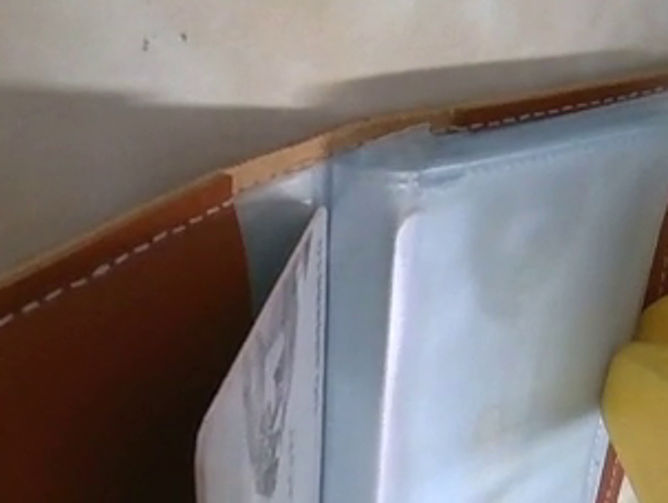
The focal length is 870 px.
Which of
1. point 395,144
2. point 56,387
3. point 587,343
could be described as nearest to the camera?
point 56,387

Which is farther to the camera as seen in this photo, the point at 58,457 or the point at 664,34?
the point at 664,34

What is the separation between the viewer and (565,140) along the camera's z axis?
12.5 cm

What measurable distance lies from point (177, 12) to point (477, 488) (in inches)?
3.39

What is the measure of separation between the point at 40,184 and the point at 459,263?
0.055 meters

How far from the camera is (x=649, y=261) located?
0.151 metres

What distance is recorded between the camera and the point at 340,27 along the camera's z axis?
0.111m

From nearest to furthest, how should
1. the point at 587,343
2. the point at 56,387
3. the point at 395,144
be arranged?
the point at 56,387
the point at 395,144
the point at 587,343

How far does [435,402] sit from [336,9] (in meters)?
0.054

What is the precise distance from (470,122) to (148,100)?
4.8cm

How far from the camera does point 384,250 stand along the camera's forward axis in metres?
0.110

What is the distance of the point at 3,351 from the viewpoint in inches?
3.43

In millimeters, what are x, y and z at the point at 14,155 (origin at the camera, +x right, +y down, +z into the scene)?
(-34, -10, 91)

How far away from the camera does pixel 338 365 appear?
118 millimetres

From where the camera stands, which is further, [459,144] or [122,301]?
[459,144]

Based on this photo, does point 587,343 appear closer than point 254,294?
No

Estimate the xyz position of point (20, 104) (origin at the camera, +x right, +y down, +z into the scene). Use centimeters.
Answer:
(-3.3, -1.5, 9.0)

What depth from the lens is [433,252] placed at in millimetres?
113

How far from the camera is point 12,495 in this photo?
8.9cm

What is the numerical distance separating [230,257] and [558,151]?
4.8cm

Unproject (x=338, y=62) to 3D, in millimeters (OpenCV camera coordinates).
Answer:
(0, -23, 113)

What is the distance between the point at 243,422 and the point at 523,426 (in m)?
0.066

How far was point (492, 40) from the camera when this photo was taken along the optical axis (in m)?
0.127
